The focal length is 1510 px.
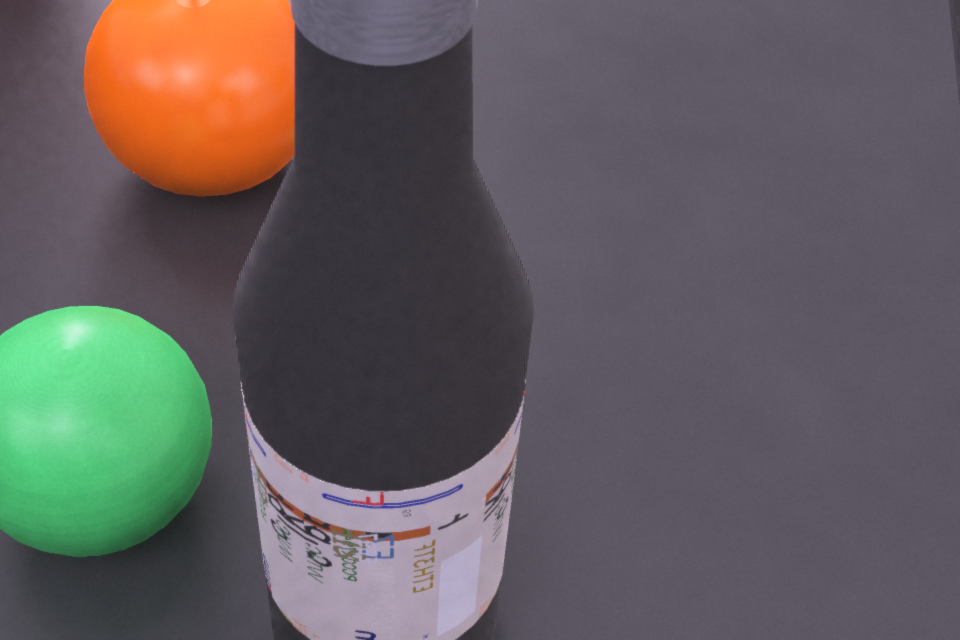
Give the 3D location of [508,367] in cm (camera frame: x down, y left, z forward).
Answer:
(0.9, -0.5, 29.2)

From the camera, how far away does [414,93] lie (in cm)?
24.0

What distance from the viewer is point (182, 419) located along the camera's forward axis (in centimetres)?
38.9

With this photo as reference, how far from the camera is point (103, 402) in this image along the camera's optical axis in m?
0.38

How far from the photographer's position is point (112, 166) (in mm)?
511

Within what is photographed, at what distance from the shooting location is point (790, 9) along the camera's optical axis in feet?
1.90

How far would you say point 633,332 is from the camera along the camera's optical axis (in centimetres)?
47.7

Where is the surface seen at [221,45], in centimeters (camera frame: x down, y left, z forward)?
(-8.3, 7.8, 45.5)

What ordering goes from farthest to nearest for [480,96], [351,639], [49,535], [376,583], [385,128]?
[480,96] → [49,535] → [351,639] → [376,583] → [385,128]

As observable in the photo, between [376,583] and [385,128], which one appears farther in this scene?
[376,583]

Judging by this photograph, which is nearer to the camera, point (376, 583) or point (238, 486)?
point (376, 583)

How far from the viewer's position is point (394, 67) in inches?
9.25

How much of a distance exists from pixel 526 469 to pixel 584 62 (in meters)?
0.18

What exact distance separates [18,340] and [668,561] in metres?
0.19

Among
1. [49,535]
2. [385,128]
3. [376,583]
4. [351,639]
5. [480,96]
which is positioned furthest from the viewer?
[480,96]

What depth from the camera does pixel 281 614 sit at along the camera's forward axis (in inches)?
14.52

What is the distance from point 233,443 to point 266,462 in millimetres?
133

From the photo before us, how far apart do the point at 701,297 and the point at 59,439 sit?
8.38 inches

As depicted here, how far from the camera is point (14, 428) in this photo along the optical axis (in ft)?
1.22

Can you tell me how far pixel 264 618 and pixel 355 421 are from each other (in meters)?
0.14

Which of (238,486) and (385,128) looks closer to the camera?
(385,128)

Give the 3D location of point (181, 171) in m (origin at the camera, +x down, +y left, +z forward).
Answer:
(-0.046, 0.092, 0.469)

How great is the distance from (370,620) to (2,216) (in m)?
0.22
